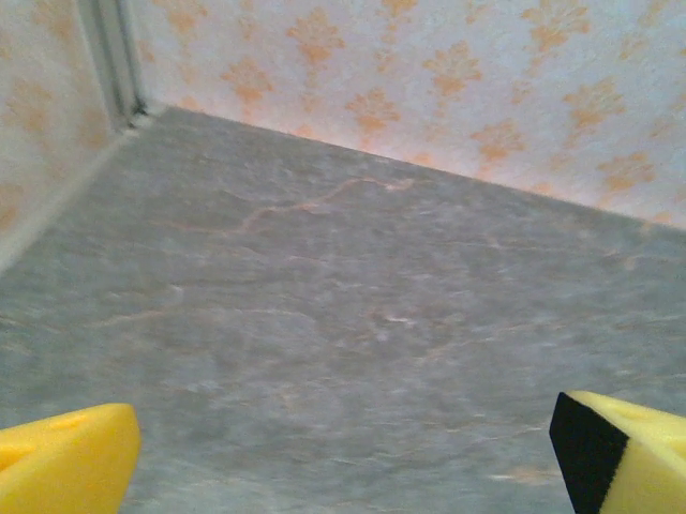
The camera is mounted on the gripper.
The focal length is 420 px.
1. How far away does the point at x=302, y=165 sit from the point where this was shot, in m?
0.440
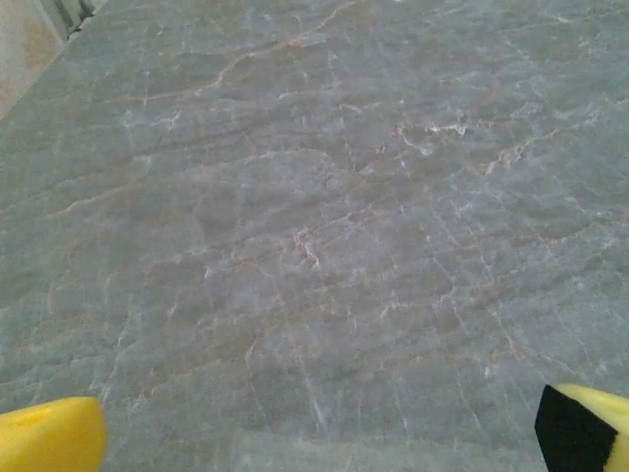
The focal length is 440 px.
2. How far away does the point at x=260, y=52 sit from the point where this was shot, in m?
0.317
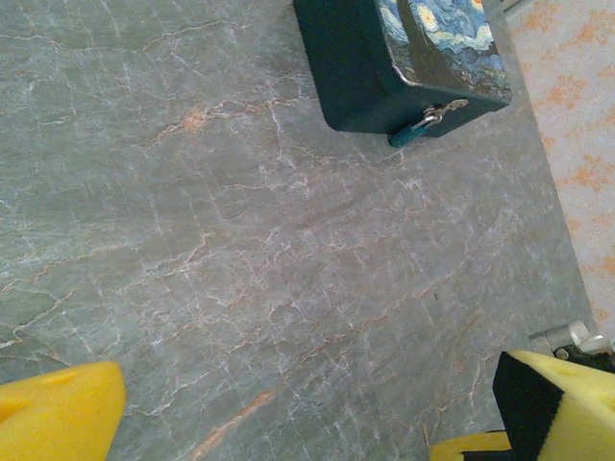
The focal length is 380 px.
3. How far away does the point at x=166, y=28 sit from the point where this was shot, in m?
0.233
